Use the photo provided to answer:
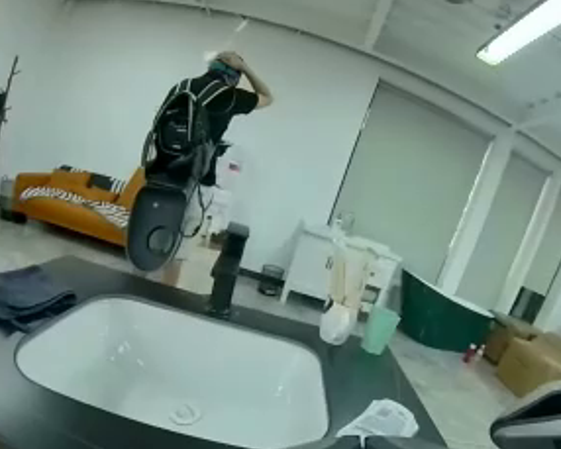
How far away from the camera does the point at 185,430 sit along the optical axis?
1.429ft

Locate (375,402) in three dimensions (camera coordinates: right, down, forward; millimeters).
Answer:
(125, 246, 345)

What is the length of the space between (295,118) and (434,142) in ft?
5.199

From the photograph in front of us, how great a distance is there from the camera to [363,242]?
3.068m

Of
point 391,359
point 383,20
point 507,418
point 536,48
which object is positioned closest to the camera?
point 507,418

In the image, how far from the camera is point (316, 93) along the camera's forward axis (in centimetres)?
314.8

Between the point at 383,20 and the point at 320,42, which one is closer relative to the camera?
the point at 383,20

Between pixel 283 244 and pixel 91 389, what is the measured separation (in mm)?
2847

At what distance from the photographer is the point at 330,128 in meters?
3.163

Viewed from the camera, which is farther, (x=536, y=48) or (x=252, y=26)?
(x=252, y=26)

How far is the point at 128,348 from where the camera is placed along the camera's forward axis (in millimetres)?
524

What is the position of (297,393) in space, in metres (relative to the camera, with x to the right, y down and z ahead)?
(0.019, 0.293, 0.466)

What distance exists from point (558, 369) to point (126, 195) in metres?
4.552

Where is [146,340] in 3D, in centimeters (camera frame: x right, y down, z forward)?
(-27.1, 21.3, 54.7)

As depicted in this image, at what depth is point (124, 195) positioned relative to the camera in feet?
10.474

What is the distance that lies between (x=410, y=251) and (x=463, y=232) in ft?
2.283

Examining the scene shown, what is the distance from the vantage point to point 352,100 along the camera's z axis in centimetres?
312.9

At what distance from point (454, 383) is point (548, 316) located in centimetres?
239.4

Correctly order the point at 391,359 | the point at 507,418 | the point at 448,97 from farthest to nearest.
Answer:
the point at 448,97 > the point at 391,359 > the point at 507,418

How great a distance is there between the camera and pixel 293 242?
322.8 cm

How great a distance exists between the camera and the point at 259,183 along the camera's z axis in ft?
10.612

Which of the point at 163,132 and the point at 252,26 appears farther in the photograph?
the point at 252,26

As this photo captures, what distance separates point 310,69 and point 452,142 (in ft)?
5.835
